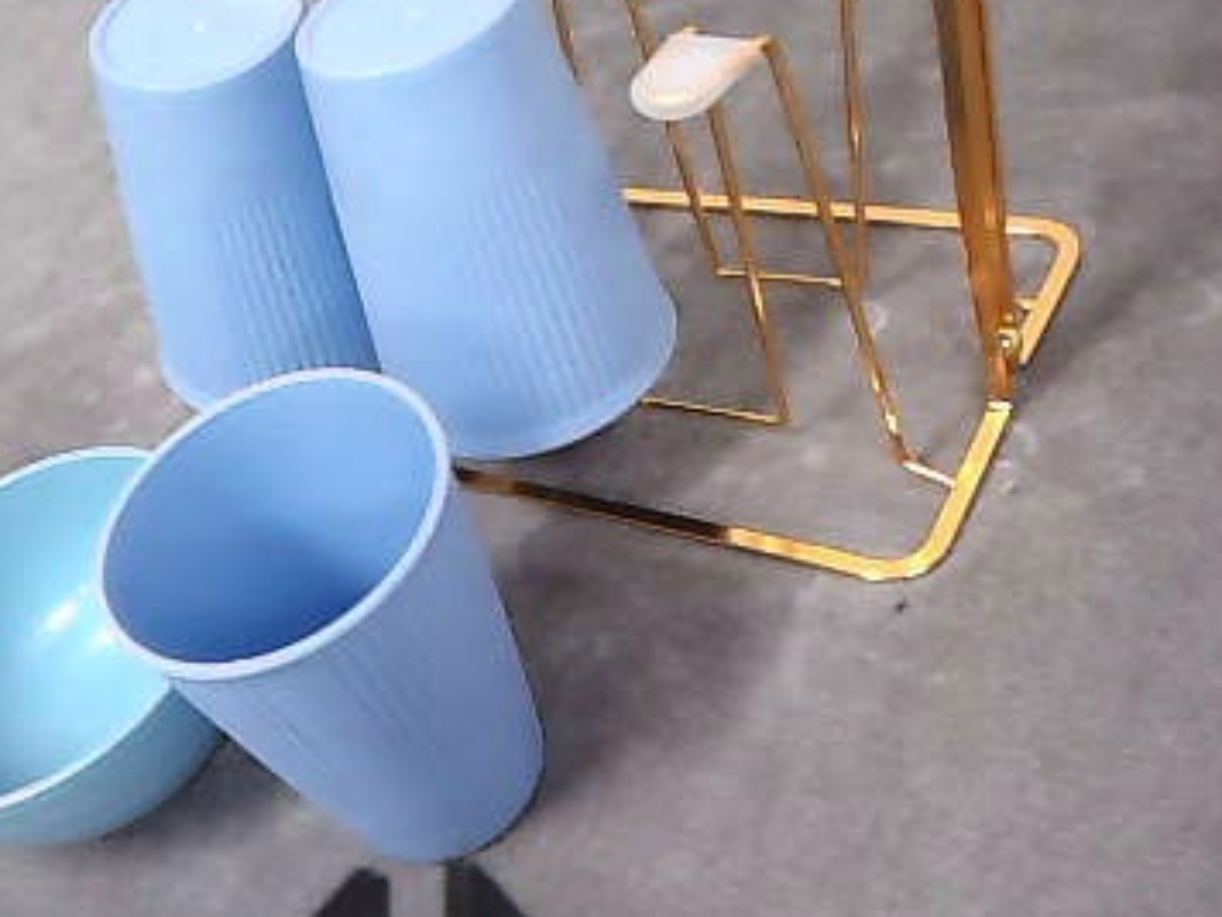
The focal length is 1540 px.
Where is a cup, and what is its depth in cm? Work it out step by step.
Location: (293, 561)
Edge pixels: (230, 399), (396, 857)
Size in pixels = sqrt((396 - 230)**2 + (857 - 399)**2) = 487 px
Actual size ~ 11.9 cm
Distance from the camera = focal length * actual size / size in pixels = 1540 * 11.9 / 487 = 37.6 cm
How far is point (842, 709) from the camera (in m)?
0.37
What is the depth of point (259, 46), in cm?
38.2
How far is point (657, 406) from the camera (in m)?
0.45
